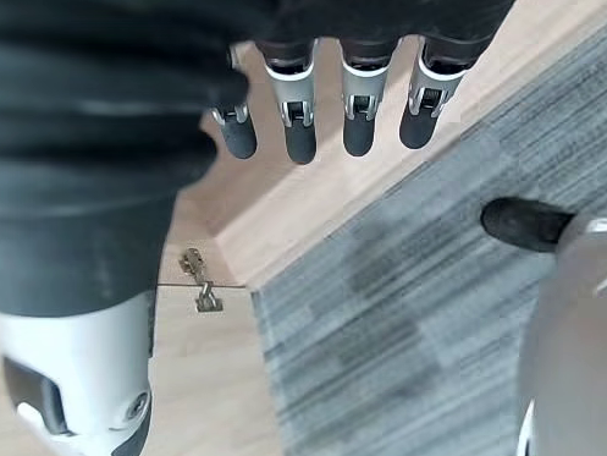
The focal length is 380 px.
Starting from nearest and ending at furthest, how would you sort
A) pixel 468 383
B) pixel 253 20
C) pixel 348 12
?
pixel 253 20
pixel 348 12
pixel 468 383

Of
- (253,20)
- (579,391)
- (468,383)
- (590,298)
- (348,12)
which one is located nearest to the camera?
(253,20)

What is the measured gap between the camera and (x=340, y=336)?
63.2 centimetres

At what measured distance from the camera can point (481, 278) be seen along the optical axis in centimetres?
56.7

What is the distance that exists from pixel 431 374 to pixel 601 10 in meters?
0.52

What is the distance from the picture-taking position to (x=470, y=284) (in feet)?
1.87

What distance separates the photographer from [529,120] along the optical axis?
0.57 metres

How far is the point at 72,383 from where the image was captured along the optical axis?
5.8cm

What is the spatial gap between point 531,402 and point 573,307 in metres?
0.05

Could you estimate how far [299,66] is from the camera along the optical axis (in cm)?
13.1

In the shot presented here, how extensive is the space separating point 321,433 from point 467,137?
515mm

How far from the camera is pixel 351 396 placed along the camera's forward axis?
2.012ft

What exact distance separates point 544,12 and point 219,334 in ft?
1.98

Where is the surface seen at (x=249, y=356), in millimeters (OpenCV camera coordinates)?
(-86, 203, 604)

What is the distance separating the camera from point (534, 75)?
557 millimetres

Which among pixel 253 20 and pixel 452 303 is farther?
pixel 452 303

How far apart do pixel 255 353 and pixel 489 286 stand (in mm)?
366

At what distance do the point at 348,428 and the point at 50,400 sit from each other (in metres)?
0.63

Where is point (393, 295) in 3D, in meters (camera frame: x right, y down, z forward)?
(0.139, 0.105, 0.609)

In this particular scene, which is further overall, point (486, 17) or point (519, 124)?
point (519, 124)

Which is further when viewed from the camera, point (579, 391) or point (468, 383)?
point (468, 383)

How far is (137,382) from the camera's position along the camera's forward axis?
2.78 inches

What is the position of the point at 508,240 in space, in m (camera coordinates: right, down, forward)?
(0.285, 0.017, 0.557)
